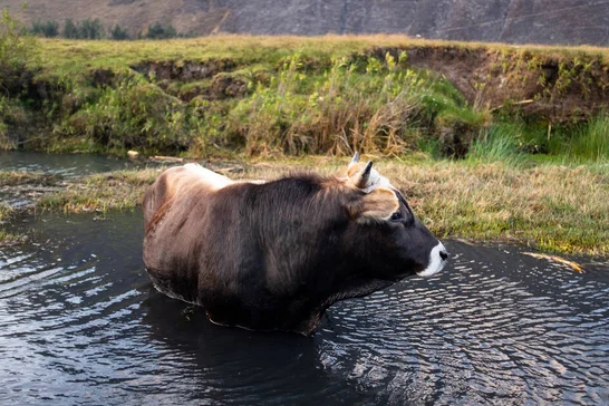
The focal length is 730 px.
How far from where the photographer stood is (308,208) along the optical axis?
6177mm

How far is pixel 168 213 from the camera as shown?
7341 mm

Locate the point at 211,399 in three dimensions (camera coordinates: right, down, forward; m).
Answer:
(-0.70, 1.48, 5.47)

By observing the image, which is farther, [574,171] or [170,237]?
[574,171]

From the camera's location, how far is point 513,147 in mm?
17737

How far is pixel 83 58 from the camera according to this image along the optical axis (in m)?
24.3

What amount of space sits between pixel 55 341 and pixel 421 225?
10.9 ft

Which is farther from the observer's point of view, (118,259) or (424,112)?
(424,112)

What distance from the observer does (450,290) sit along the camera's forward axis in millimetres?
7903

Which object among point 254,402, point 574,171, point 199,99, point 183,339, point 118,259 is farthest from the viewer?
point 199,99

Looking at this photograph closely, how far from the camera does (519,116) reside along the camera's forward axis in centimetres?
2219

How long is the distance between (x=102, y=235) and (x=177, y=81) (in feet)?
46.9

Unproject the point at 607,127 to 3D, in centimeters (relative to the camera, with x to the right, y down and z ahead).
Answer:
(779, -194, 1876)

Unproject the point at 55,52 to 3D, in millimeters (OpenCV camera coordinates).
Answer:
(-8621, -5188, 25081)

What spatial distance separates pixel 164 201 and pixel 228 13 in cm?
4904

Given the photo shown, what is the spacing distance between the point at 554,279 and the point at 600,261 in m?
1.08

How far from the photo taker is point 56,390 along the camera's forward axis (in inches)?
217

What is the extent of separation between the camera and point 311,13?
168ft

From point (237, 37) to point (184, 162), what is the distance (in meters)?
12.2

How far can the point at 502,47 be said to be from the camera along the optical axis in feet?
81.0

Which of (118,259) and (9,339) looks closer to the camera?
(9,339)

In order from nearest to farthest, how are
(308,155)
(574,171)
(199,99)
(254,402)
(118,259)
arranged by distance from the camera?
(254,402), (118,259), (574,171), (308,155), (199,99)

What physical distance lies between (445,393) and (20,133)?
1805 centimetres
